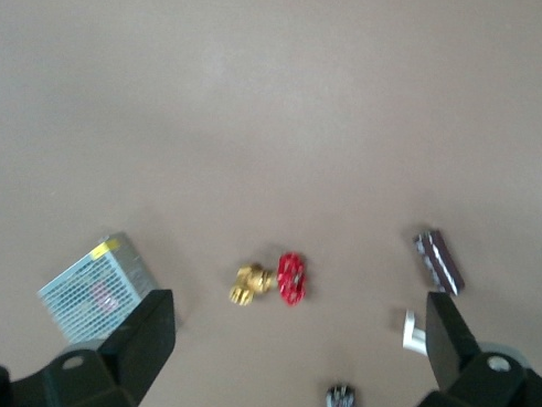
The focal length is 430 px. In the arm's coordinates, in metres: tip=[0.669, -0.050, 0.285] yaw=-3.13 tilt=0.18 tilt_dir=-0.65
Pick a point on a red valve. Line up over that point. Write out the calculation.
Red valve: pixel (293, 277)
Spot straight below the gripper: (357, 218)
Gap right in the picture ≈ -0.062 m
Gap up in the picture ≈ -0.053 m
Picture right, in the arm's axes = (cos(yaw), sin(yaw)) = (cos(-3.13), sin(-3.13)) = (-1.000, -0.012)
Picture up, in the arm's axes = (-sin(yaw), cos(yaw)) = (0.012, -1.000)
Move = gap right * picture right + gap up * picture up = -0.062 * (-1.000, -0.012) + (-0.053) * (0.012, -1.000) = (0.061, 0.054) m
Goal = tip + move = (0.669, -0.050) + (0.061, 0.054) = (0.730, 0.004) m
Length of the move = sqrt(0.061^2 + 0.054^2) = 0.081 m
Lined up to begin with (within 0.02 m)? 0.081 >= 0.02, so no
